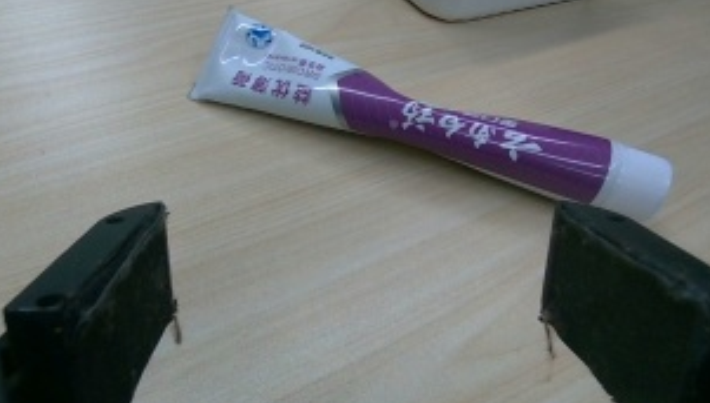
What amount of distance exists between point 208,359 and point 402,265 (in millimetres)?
73

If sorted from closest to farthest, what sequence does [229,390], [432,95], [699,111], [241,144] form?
[229,390] < [241,144] < [432,95] < [699,111]

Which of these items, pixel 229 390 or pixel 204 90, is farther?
pixel 204 90

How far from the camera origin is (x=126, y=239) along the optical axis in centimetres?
8.0

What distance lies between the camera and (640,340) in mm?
78

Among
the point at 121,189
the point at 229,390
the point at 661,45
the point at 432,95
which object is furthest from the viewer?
the point at 661,45

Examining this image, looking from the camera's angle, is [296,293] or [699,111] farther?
[699,111]

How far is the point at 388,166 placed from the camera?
0.217 m

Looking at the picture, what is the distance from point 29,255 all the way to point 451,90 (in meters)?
0.201

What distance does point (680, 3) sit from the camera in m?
0.386

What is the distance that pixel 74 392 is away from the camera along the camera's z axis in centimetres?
6.3

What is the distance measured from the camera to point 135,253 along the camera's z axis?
0.262 ft

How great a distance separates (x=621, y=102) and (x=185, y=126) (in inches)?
8.82

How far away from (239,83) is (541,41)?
0.194 metres

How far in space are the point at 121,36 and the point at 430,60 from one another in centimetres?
16.3

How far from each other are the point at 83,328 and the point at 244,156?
149mm

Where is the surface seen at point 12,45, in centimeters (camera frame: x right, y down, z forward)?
(-16.8, -7.7, 23.8)

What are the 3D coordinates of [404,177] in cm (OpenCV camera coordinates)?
(2.0, -1.0, 21.4)

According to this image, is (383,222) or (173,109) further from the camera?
(173,109)

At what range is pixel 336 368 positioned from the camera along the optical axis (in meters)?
0.153

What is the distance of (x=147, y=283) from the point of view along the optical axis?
0.085m

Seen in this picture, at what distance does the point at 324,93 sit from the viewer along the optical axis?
8.26 inches

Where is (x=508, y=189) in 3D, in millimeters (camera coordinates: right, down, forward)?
(64, -5, 219)
